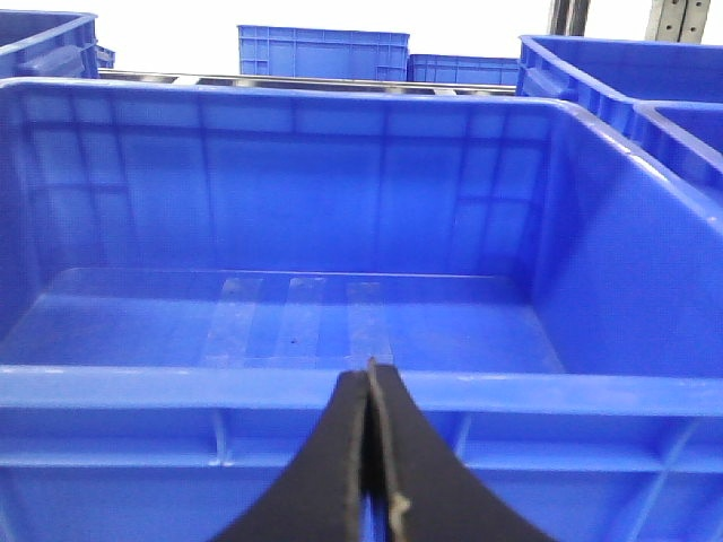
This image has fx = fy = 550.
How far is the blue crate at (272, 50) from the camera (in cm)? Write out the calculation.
True span ≈ 42.7 cm
Opposite edges: (240, 49), (406, 58)
Span in the image = √((406 − 240)² + (58 − 49)²) = 166 px
Depth = focal length × true span ÷ span in the image = 550 × 42.7 ÷ 166 = 141.5 cm
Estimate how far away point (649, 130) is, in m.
0.400
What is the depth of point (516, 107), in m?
0.428
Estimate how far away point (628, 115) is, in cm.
44.3
